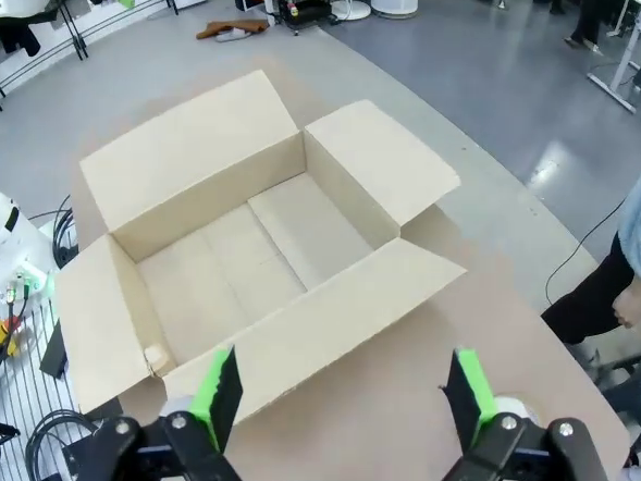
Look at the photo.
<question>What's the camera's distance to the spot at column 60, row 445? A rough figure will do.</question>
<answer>The spot at column 60, row 445 sits about 566 millimetres away.</answer>
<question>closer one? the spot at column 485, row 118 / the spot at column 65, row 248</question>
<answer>The spot at column 65, row 248, by the look of it.</answer>
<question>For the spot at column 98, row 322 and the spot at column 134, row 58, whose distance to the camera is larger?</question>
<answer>Looks like the spot at column 134, row 58.</answer>
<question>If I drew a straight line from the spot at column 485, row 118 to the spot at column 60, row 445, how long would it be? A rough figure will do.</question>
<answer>About 2383 millimetres, straight-line.</answer>
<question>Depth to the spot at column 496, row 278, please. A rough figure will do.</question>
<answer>556 millimetres from the camera.</answer>
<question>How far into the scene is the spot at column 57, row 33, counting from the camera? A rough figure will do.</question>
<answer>Close to 2780 millimetres.</answer>
